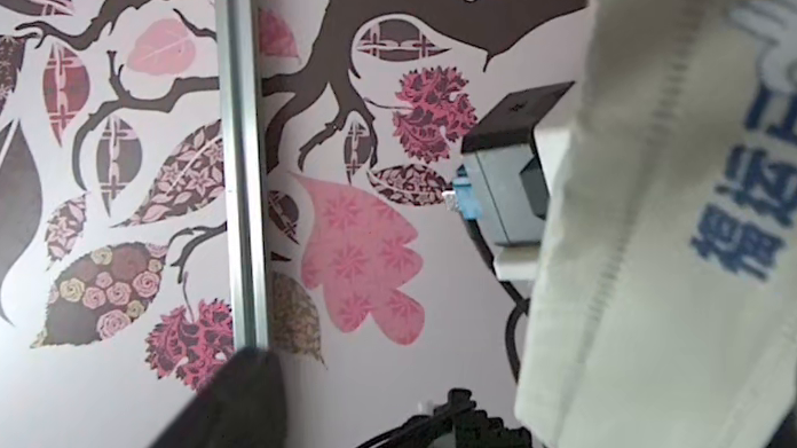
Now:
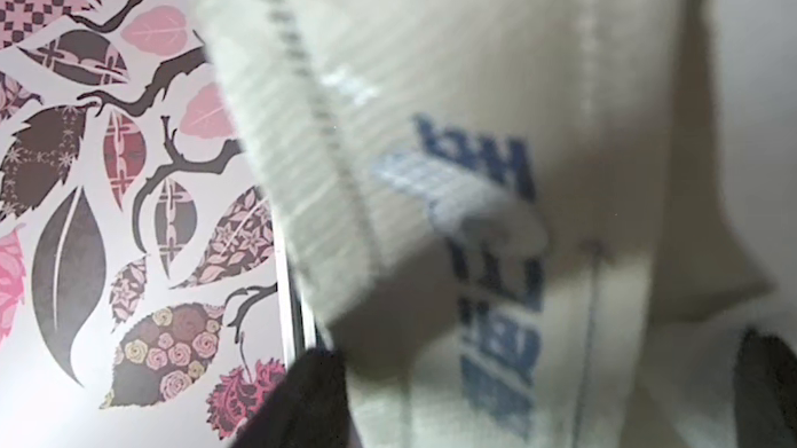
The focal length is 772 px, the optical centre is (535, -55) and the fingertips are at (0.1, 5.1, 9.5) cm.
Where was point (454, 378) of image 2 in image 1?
[686, 229]
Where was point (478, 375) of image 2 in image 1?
[722, 222]
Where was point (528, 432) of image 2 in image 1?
[766, 270]
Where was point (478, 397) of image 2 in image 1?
[712, 244]
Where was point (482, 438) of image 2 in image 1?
[696, 285]
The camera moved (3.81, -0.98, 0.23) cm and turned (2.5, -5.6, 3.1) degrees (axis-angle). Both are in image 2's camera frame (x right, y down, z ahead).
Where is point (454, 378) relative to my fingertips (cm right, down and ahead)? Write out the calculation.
Same point in image 1: (686, 229)
Lens distortion: small
With the camera's turn undone = (686, 229) rotated by (-2.5, 5.6, -3.1) degrees = (786, 265)
Disparity in x = 786 − 454 = 332 px
Pixels from centre = 786 − 535 = 251 px
Depth = (focal length × move right − pixels from centre × move ahead) ÷ disparity = (772 × 3.81 − 251 × 0.23) ÷ 332 = (2941.32 − 57.73) ÷ 332 = 2883.59 ÷ 332 = 8.7 cm
Right of the camera ≈ -0.9 cm
Down from the camera ≈ 4.5 cm
From the fingertips = (right, down, depth) − fingertips = (-0.9, 4.5, 8.7) − (0.1, 5.1, 9.5) = (-1.0, -0.6, -0.8) cm
Between the fingers? yes
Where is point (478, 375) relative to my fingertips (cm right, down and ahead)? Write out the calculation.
Same point in image 1: (722, 222)
Lens distortion: small
With the camera's turn undone = (722, 222) rotated by (-2.5, 5.6, -3.1) degrees = (825, 257)
Disparity in x = 825 − 478 = 347 px
Pixels from centre = 825 − 535 = 290 px
Depth = (focal length × move right − pixels from centre × move ahead) ÷ disparity = (772 × 3.81 − 290 × 0.23) ÷ 347 = (2941.32 − 66.7) ÷ 347 = 2874.62 ÷ 347 = 8.3 cm
Right of the camera ≈ -0.6 cm
Down from the camera ≈ 4.3 cm
From the fingertips = (right, down, depth) − fingertips = (-0.6, 4.3, 8.3) − (0.1, 5.1, 9.5) = (-0.7, -0.8, -1.2) cm
Between the fingers? maybe
